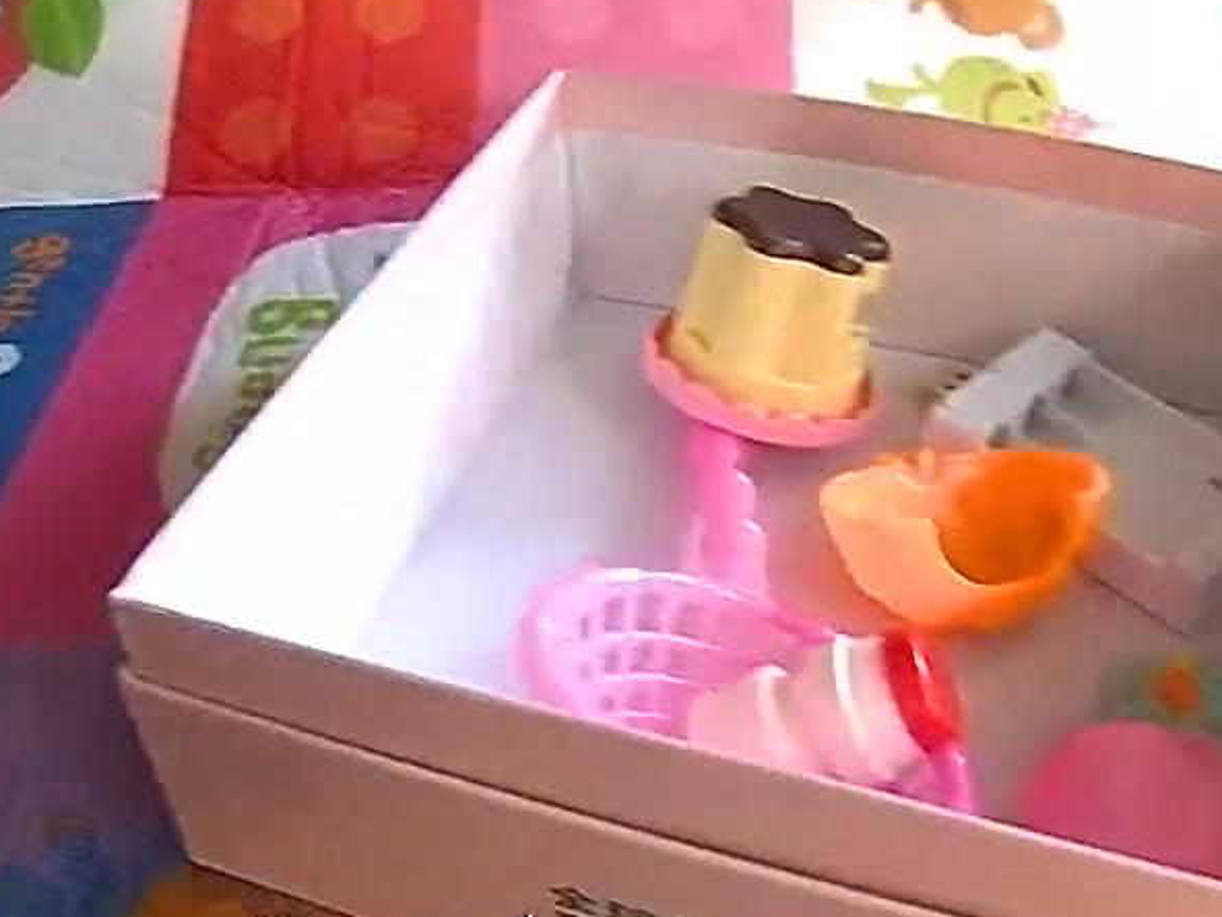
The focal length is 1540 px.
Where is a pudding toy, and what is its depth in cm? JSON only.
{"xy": [770, 298], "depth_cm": 31.7}
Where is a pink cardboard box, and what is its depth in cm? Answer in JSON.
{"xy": [740, 897], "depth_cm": 21.5}
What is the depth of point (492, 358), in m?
0.351
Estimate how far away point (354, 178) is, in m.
0.464
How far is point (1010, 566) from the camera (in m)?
0.289
